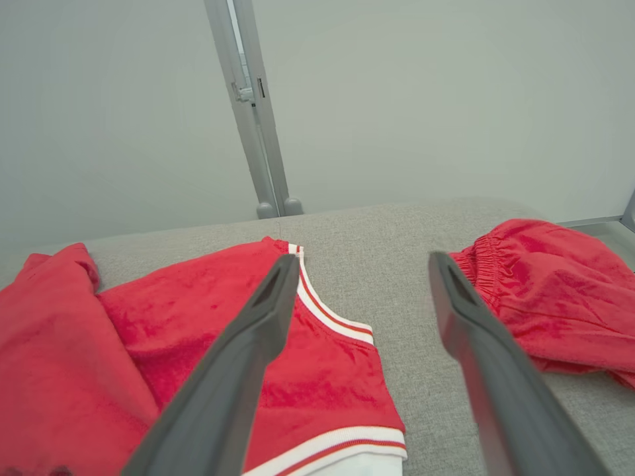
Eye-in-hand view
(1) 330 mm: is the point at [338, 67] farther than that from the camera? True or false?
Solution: True
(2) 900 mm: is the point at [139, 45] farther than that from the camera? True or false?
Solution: False
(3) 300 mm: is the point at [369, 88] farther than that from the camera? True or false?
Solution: True
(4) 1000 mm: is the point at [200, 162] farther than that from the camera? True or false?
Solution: False
